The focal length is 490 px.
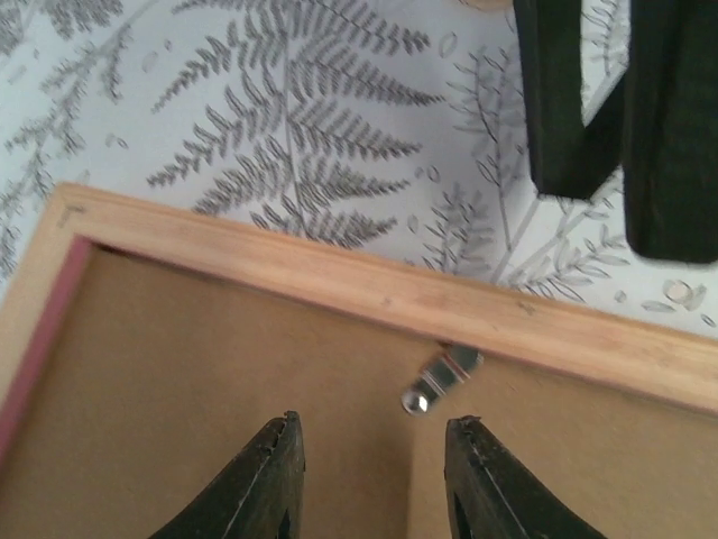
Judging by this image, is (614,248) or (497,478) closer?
(497,478)

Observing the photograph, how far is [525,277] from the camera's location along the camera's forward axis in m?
0.134

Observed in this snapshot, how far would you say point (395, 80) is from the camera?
15.8cm

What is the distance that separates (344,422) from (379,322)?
2.7cm

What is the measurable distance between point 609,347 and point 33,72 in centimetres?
22.6

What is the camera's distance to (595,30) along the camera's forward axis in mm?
148

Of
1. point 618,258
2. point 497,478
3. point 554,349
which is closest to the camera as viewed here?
point 497,478

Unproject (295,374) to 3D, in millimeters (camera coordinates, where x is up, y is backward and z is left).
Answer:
(-28, -129, 17)

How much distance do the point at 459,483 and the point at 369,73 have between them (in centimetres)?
12.9

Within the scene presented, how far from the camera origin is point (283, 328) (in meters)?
0.133

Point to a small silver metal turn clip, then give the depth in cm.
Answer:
(442, 378), 11.9 cm

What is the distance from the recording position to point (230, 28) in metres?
0.177

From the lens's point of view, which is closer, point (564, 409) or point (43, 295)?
point (564, 409)

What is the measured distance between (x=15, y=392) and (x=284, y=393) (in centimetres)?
7.8

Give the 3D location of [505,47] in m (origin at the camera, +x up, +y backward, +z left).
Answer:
(0.070, -0.153, -0.046)

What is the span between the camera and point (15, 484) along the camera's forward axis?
13.7cm

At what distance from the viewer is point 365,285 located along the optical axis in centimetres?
12.1

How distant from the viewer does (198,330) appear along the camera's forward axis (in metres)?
0.138
